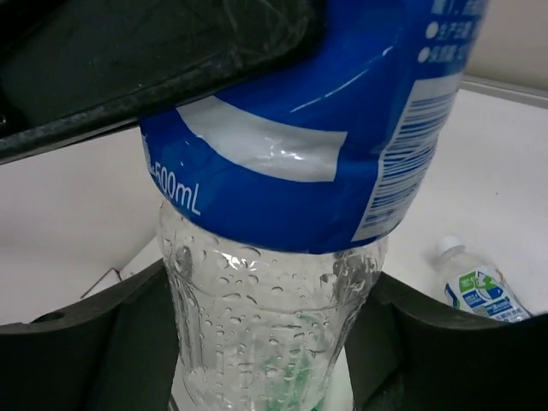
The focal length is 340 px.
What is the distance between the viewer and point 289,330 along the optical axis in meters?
0.085

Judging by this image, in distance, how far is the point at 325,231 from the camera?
60 millimetres

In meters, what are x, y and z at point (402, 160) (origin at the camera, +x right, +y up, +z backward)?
(0.021, 0.008, -0.057)

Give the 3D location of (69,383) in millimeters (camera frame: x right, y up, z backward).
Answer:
(-37, -32, -61)

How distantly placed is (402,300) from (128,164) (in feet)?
2.153

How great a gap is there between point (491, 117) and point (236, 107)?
59.6 centimetres

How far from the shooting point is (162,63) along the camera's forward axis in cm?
5.4

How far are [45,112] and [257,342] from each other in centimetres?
7.2

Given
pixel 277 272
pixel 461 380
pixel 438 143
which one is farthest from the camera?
pixel 438 143

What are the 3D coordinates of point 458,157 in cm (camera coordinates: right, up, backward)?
(27.8, 7.6, -51.1)

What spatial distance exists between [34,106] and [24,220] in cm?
65.4

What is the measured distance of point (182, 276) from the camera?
0.085 meters

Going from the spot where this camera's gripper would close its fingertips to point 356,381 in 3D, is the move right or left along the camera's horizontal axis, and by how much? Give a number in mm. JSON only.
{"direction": "right", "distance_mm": 31}

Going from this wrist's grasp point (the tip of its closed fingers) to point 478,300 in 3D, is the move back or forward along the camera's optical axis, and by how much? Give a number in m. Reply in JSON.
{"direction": "forward", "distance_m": 0.193}

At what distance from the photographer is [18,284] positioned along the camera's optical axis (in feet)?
2.082

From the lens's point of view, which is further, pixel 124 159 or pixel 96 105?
pixel 124 159

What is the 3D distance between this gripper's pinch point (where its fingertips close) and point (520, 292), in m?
0.379

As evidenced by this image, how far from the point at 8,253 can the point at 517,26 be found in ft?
2.981

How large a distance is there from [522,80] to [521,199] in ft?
0.775

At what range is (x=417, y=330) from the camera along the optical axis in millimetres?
61

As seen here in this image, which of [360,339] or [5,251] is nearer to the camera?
[360,339]

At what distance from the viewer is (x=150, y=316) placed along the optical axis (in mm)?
97

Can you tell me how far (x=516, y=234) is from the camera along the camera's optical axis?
0.418 m

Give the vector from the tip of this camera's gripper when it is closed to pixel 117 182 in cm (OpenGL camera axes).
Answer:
(-30.1, 6.8, -50.5)

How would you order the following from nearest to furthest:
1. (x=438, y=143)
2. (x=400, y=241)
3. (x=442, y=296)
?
(x=442, y=296), (x=400, y=241), (x=438, y=143)

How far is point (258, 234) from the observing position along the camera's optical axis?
2.37 inches

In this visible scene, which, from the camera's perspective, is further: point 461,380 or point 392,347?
point 392,347
